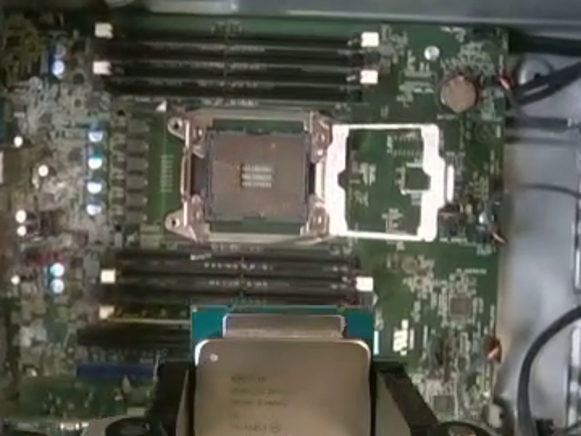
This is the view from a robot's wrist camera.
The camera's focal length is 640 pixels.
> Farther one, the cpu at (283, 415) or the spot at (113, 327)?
spot at (113, 327)
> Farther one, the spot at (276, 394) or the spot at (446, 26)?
spot at (446, 26)
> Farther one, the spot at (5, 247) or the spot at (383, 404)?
spot at (5, 247)
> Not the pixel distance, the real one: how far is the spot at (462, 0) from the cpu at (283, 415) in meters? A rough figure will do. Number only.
0.26
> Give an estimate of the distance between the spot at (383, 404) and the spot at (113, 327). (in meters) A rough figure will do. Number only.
0.25
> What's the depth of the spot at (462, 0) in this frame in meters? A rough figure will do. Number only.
0.34
